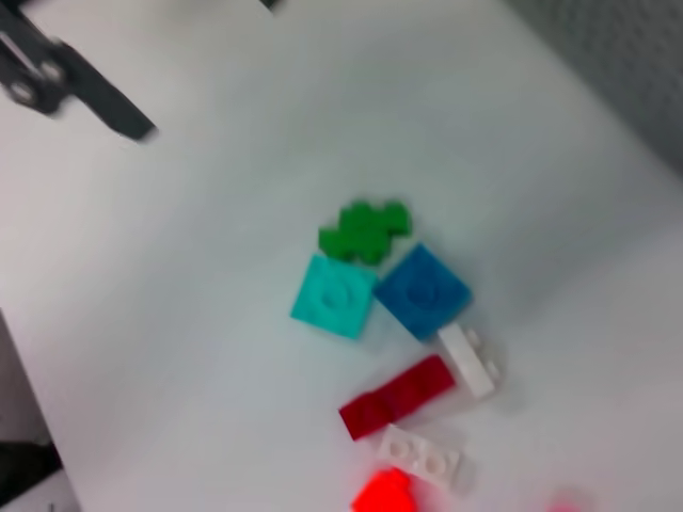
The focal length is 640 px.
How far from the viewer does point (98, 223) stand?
13.47 inches

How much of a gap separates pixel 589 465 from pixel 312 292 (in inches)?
5.29

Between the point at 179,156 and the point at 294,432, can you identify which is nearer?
the point at 294,432

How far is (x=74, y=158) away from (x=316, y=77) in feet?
0.463

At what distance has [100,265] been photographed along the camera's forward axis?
1.098 ft

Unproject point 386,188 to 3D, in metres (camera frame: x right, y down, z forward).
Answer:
(0.019, -0.035, 0.309)

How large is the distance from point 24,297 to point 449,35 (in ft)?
0.841

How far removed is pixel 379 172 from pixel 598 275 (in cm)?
11.0

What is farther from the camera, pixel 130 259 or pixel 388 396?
pixel 130 259

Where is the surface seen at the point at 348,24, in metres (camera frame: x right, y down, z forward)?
(0.000, -0.124, 0.341)

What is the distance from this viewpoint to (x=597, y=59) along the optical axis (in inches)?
10.05

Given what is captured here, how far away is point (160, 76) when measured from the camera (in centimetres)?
36.0

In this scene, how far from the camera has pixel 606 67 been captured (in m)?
0.255

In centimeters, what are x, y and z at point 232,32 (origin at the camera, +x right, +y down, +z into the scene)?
(-6.3, -12.5, 35.7)

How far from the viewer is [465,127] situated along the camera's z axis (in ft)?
1.012

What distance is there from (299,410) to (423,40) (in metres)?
0.192

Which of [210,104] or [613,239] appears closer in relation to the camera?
[613,239]

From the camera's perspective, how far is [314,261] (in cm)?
29.6

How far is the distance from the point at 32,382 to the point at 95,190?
0.104 meters

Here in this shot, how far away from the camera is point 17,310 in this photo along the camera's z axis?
0.339 metres

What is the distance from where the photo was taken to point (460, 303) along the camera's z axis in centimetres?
27.3
